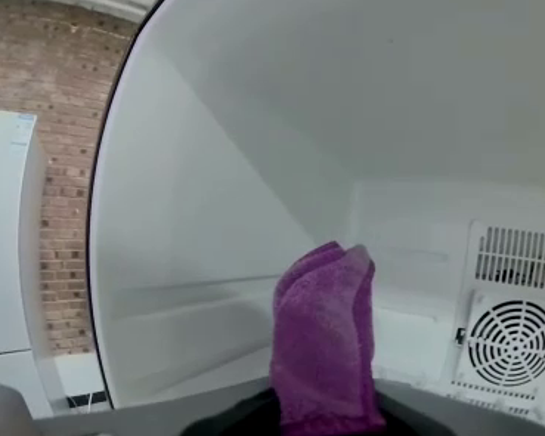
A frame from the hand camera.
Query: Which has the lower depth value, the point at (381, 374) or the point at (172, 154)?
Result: The point at (172, 154), by the look of it.
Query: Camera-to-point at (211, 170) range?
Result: Around 11.7 centimetres.
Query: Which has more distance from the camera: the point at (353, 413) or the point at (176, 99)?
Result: The point at (176, 99) is the more distant one.
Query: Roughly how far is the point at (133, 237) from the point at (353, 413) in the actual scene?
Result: ~11.4 centimetres
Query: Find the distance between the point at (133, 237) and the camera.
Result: 9.3 centimetres.
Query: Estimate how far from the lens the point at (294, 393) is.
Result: Looks like 6.8 centimetres.
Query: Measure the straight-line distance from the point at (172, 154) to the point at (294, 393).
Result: They're about 11.2 centimetres apart.
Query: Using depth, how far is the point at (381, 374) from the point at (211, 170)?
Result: My estimate is 22.2 centimetres.
